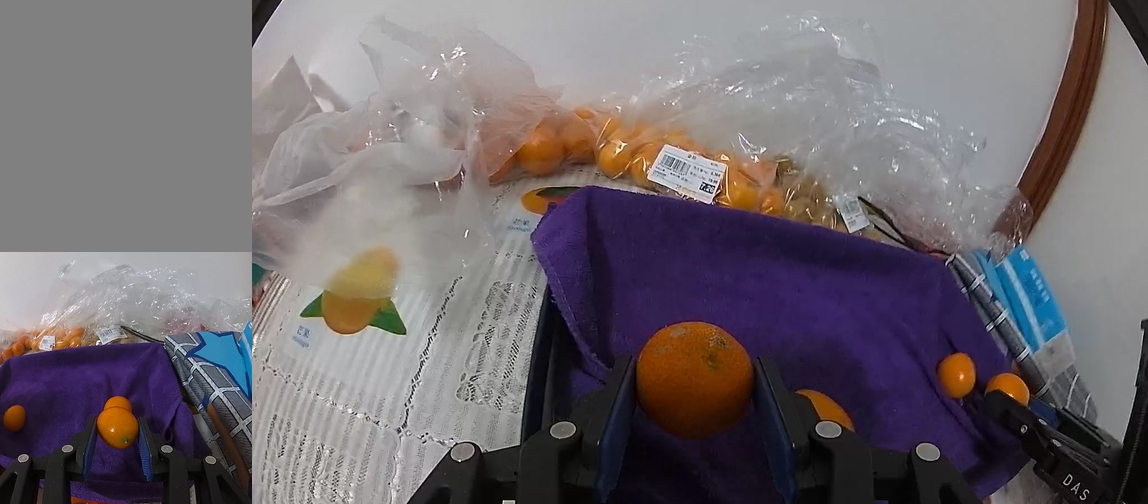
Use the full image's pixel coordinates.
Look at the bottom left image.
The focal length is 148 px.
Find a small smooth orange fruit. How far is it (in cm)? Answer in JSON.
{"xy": [118, 431], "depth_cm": 10.0}
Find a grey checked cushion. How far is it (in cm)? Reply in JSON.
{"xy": [234, 412], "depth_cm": 10.5}
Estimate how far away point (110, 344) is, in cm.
24.3
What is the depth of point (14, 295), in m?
0.331
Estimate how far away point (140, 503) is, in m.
0.102
